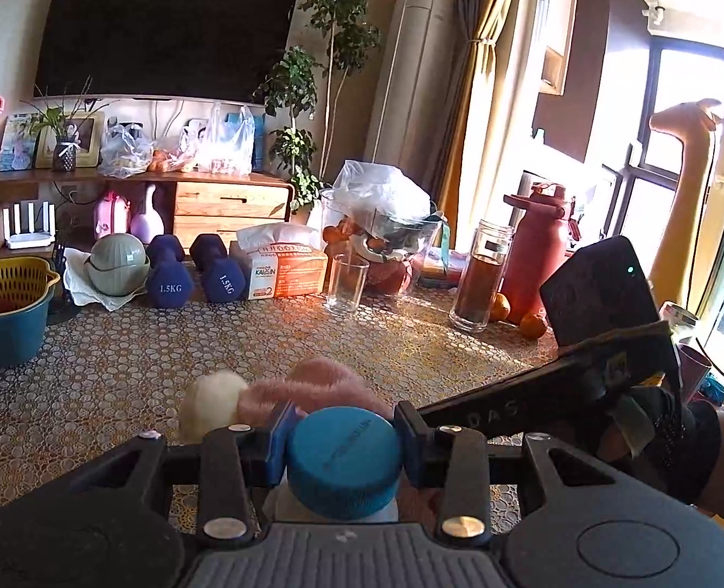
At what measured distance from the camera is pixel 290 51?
158.9 centimetres

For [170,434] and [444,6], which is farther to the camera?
[444,6]

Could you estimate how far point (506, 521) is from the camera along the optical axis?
28.3cm

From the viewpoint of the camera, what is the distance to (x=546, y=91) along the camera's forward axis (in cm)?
229.2

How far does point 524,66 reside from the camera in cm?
161.9

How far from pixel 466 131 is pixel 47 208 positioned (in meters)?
1.894

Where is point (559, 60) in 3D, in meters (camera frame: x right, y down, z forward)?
(1.330, -1.569, 2.150)

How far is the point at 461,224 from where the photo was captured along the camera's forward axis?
69.07 inches

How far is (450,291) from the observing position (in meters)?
0.799

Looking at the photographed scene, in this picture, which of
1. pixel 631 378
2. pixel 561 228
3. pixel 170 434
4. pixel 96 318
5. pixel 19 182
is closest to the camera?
pixel 631 378

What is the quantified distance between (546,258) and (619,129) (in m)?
2.447

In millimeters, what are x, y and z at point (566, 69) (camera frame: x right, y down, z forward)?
(1384, -1513, 2165)

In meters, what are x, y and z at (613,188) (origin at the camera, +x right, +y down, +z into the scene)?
(1.886, -0.802, 2.545)

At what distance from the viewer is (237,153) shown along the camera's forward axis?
66.58 inches

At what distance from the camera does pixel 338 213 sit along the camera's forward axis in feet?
2.214

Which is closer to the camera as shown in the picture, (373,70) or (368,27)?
(368,27)

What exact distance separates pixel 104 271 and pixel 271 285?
0.240 m

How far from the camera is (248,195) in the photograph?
1.684m

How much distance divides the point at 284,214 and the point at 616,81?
2.345m

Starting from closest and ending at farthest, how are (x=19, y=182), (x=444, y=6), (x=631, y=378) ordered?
(x=631, y=378) → (x=19, y=182) → (x=444, y=6)

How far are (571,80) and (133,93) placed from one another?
256.4 centimetres

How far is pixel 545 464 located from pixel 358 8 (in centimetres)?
192.7

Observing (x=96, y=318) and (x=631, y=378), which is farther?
(x=96, y=318)
